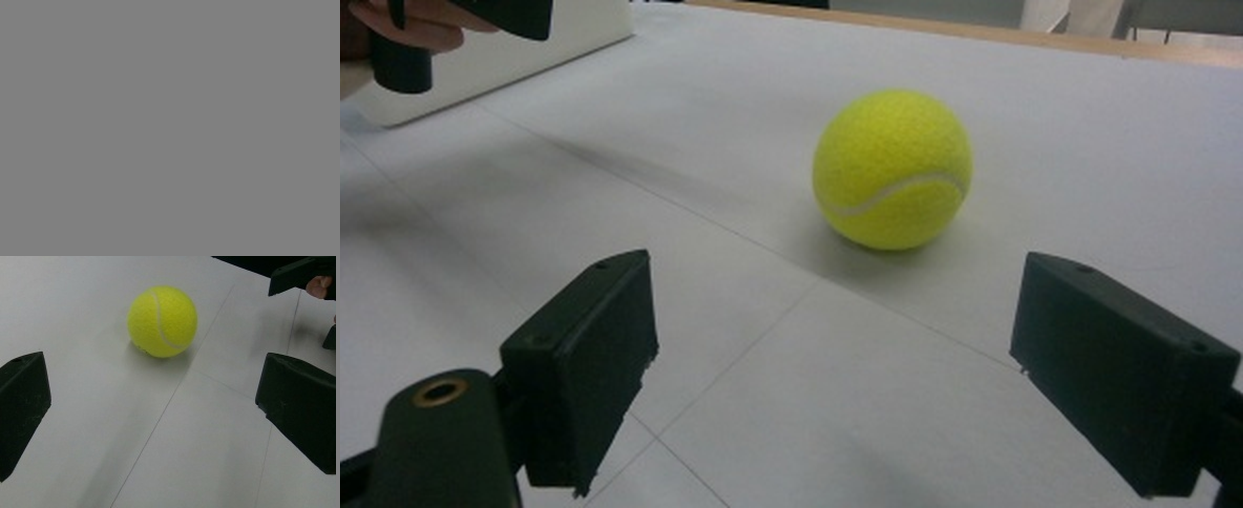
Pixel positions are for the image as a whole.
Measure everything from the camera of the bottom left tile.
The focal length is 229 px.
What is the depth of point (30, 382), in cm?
7.9
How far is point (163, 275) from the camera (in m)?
0.336
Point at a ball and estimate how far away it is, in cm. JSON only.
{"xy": [163, 321], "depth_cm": 19.2}
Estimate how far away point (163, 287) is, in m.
0.201
